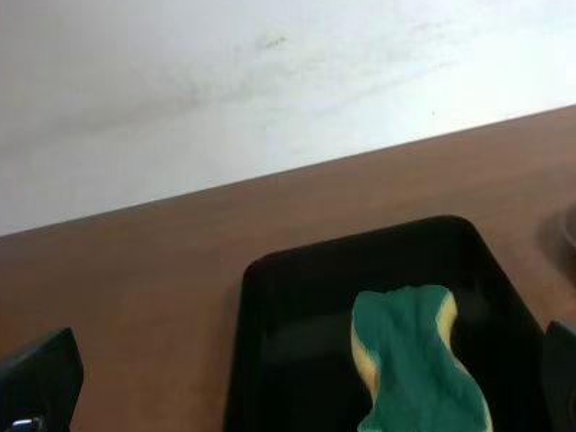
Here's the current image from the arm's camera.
(1) How far forward must the end effector still travel before its fingertips come level with the sponge?
1) 224mm
2) 107mm
Solution: 2) 107mm
(2) How much farther forward along the gripper's axis is the smaller black tray at pixel x=298, y=392 than the fingertips?
1) 152mm
2) 58mm
3) 94mm
Solution: 1) 152mm
(3) Would you need to slide right to line up with the sponge?
1) Yes
2) No
Solution: 1) Yes
(4) The smaller black tray at pixel x=298, y=392 sideways from the fingers: how far?
Solution: left 10mm
